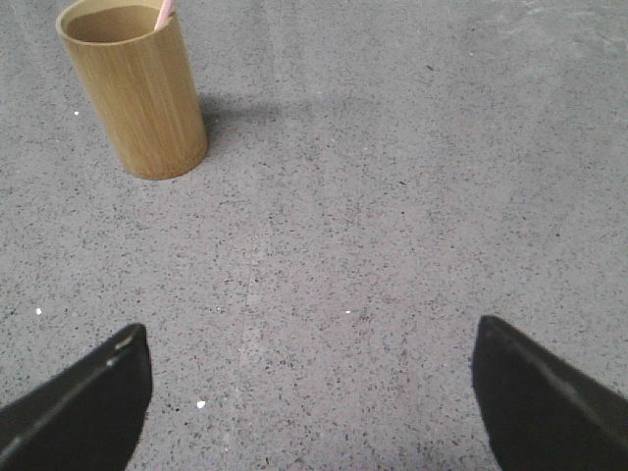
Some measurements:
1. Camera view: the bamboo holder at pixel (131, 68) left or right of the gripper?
left
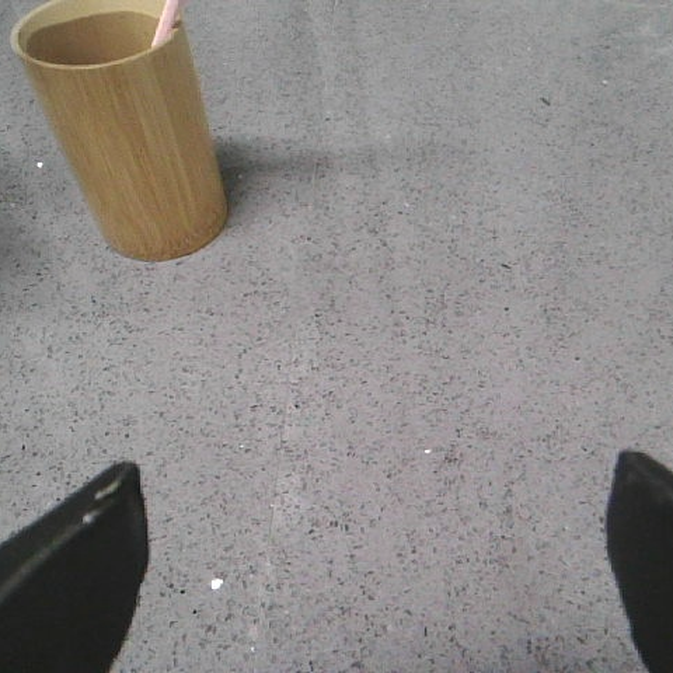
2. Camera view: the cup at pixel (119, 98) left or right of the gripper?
left
